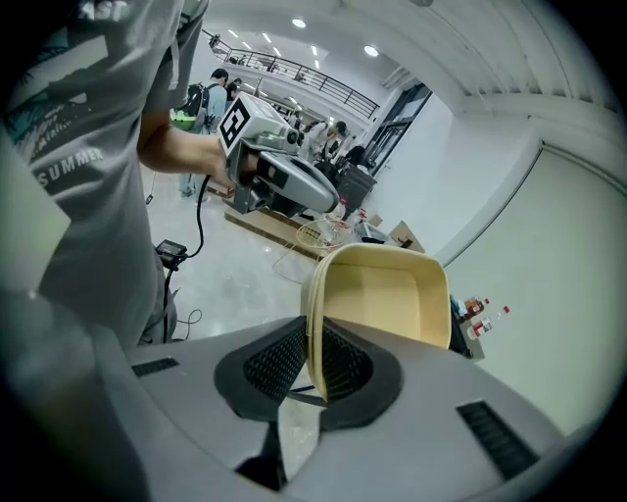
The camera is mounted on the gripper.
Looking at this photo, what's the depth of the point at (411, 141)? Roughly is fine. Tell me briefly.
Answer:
It's roughly 1.8m from the lens.
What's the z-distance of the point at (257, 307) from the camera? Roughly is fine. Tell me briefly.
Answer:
Its depth is about 1.2m.
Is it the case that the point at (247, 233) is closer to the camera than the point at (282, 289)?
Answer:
No
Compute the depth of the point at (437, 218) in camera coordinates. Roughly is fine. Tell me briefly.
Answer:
1.1m or so.
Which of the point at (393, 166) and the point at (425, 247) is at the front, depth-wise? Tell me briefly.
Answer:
It looks like the point at (425, 247) is nearer.
